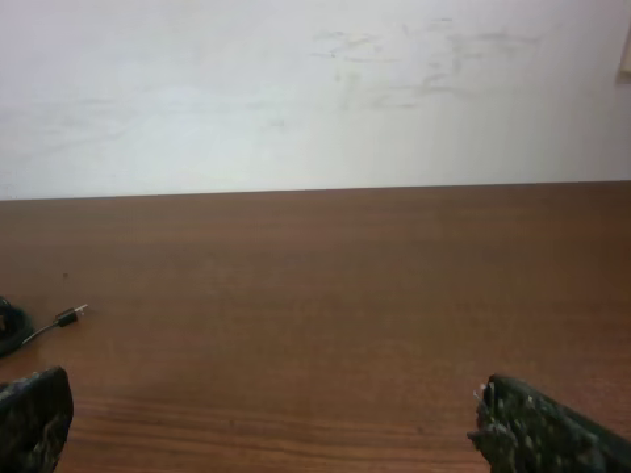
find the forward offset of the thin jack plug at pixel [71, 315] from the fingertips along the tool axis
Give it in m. 0.259 metres
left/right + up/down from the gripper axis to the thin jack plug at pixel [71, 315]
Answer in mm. 198 millimetres left, 164 millimetres down
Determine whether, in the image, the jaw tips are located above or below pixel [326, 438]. above
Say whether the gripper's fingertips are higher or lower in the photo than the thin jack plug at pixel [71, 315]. lower
